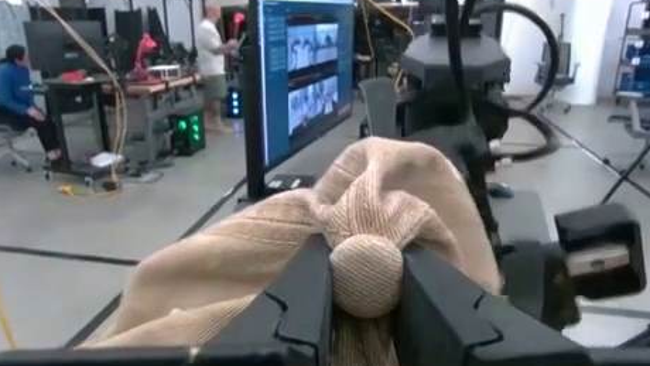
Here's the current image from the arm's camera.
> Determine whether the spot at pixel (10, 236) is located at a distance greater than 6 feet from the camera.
yes
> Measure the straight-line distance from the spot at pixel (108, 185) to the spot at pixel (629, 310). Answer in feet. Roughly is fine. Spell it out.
thirteen feet
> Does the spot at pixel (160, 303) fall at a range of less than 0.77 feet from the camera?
yes
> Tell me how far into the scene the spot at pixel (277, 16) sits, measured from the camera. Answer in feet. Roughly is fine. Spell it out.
three feet
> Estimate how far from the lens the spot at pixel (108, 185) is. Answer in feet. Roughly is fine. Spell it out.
fourteen feet
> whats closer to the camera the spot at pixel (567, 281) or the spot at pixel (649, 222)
the spot at pixel (567, 281)
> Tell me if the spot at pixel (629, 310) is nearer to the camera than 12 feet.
yes
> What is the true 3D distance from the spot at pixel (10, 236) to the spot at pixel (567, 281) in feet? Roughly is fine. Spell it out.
thirteen feet
